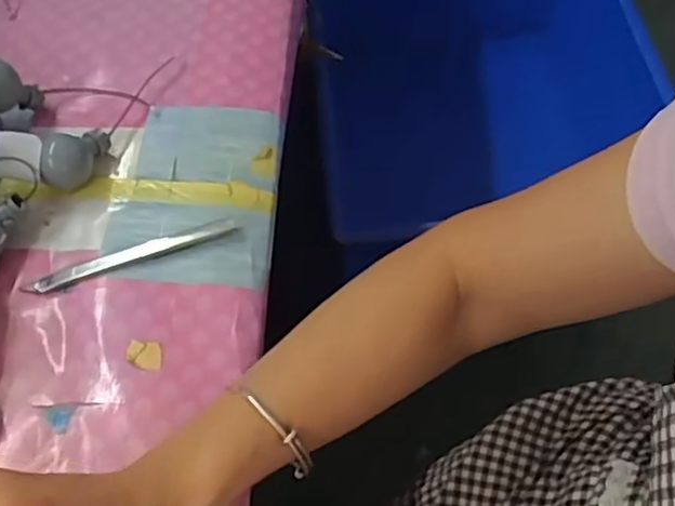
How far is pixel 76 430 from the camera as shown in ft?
1.299

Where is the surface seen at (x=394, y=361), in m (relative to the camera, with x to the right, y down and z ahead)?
(0.030, 0.057, 0.371)

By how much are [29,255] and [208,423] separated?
19.8 centimetres

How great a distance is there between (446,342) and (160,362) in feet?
0.540

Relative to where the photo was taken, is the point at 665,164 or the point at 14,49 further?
the point at 14,49

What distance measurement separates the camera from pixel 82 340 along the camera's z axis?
422 millimetres

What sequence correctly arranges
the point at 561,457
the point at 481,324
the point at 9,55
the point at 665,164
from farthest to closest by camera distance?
1. the point at 9,55
2. the point at 561,457
3. the point at 481,324
4. the point at 665,164

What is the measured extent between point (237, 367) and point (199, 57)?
25.4 cm

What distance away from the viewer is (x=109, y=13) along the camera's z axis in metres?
0.567

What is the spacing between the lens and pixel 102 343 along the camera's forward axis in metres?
0.418

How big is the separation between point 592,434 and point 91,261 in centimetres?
36.5

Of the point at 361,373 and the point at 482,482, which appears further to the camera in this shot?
the point at 482,482

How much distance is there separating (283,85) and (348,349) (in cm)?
25.4

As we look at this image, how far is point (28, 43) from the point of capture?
55.5cm

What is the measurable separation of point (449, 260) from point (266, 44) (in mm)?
268

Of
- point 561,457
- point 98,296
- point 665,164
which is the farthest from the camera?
point 561,457

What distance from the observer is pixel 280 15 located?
0.569m

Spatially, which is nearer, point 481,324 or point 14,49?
point 481,324

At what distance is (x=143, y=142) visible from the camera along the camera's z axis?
492 mm

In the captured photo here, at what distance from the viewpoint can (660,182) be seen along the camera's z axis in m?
0.285

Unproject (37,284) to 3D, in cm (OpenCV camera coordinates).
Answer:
(-18.4, 2.0, 44.1)

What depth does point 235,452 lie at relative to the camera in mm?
326

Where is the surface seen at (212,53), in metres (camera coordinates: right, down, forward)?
(-0.096, -0.154, 0.548)
